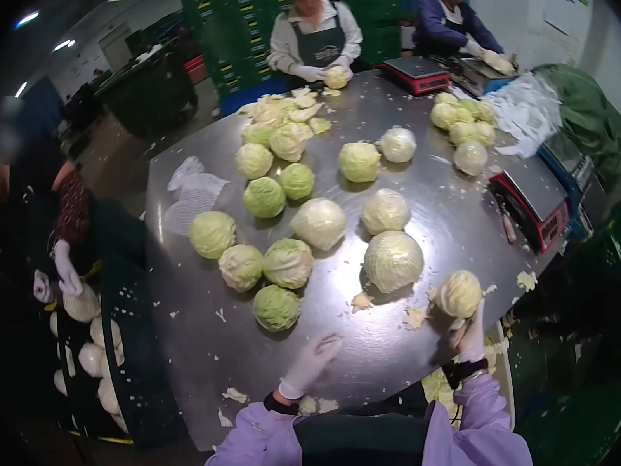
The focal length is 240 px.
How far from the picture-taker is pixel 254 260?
57.0 cm

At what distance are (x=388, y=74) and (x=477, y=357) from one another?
4.125 ft

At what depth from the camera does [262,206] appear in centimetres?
65.4

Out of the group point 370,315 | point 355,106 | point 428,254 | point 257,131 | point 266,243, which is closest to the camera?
point 370,315

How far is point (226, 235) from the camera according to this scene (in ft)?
2.088

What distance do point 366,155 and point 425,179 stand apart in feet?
0.790

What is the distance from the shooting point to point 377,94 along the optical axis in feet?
3.181

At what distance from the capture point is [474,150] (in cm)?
61.6

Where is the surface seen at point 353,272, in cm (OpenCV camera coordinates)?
(11.4, 10.4, 61.8)

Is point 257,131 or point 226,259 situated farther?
point 257,131

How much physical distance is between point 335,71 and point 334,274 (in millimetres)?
896

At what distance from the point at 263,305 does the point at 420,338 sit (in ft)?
1.281

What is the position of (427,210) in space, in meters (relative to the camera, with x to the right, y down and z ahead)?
(0.357, -0.069, 0.664)

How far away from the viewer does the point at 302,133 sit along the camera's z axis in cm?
76.1

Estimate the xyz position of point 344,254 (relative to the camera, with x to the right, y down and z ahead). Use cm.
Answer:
(9.3, 6.0, 65.5)

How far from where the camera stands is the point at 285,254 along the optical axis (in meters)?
0.534

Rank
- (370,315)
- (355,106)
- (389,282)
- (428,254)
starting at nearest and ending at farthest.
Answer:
(389,282) < (370,315) < (428,254) < (355,106)

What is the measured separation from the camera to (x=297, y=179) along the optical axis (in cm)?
66.8

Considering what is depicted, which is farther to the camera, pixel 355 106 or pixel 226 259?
pixel 355 106

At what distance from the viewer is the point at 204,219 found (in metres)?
0.607

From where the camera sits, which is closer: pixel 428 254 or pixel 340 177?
pixel 428 254

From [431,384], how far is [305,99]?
4.337 feet

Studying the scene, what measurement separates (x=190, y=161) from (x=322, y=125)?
566 millimetres
